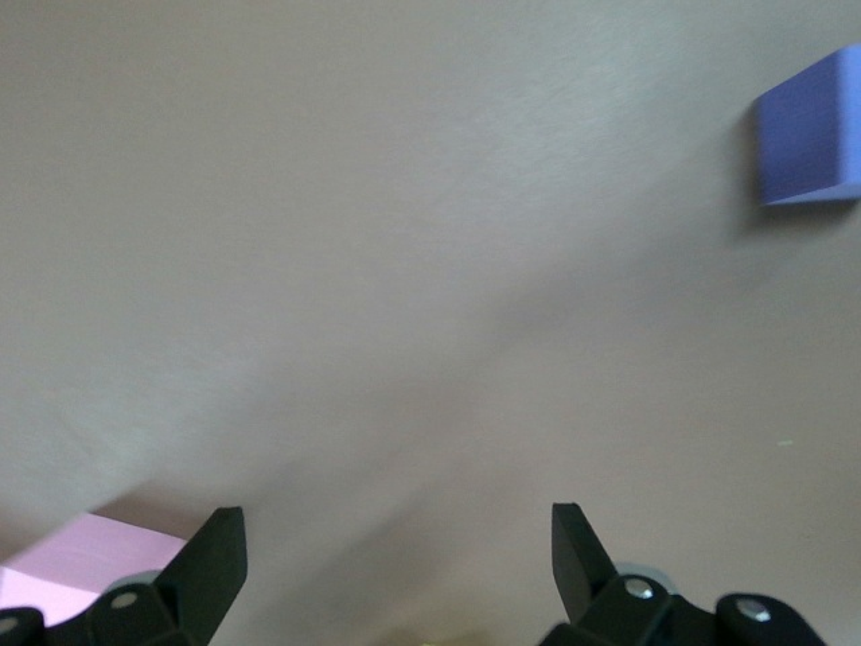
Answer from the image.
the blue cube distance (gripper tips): 0.267 metres.
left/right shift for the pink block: 0.176 metres left.
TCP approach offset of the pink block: 0.087 metres.
